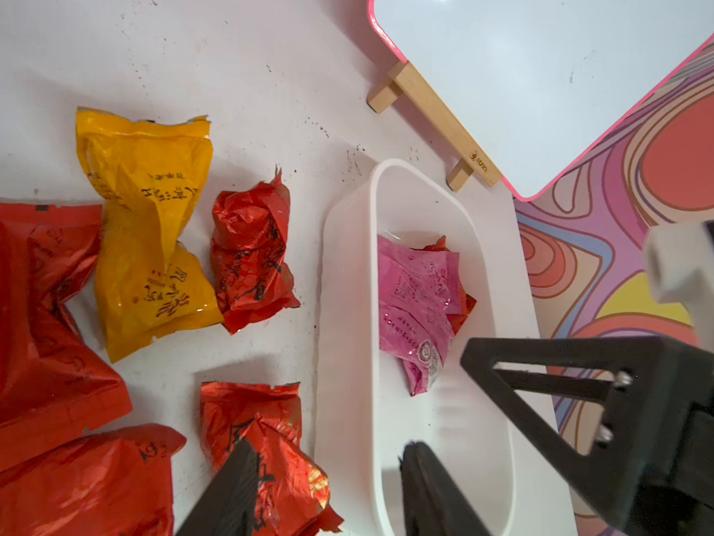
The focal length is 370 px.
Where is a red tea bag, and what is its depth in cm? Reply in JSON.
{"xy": [248, 243], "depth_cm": 20.9}
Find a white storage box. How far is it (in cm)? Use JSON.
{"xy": [369, 414], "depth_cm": 19.9}
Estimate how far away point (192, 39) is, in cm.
25.6
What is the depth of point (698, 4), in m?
0.397
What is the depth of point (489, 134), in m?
0.434
